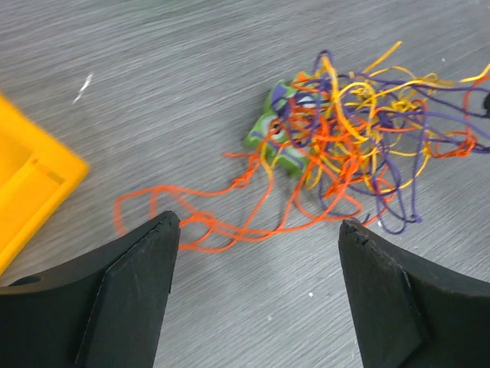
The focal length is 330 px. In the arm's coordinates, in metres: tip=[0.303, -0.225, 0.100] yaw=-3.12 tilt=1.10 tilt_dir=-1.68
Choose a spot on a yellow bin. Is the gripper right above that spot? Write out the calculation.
Yellow bin: at (24, 179)
Going straight down, the gripper lands at: (228, 236)
Error right in the picture ≈ -0.111 m
Error up in the picture ≈ 0.024 m
Picture right, in the arm's axes = (cos(yaw), sin(yaw)) = (cos(-3.12), sin(-3.12)) = (-1.000, -0.022)
Picture up, in the arm's axes = (-sin(yaw), cos(yaw)) = (0.022, -1.000)
Move = error right × picture right + error up × picture up = -0.111 × (-1.000, -0.022) + 0.024 × (0.022, -1.000) = (0.112, -0.022) m
Target = tip + move = (0.303, -0.225) + (0.112, -0.022) = (0.415, -0.247) m
Distance to move = √(0.112² + (-0.022)²) = 0.114 m
Lined up (within 0.02 m)? 0.114 ≥ 0.02, so no
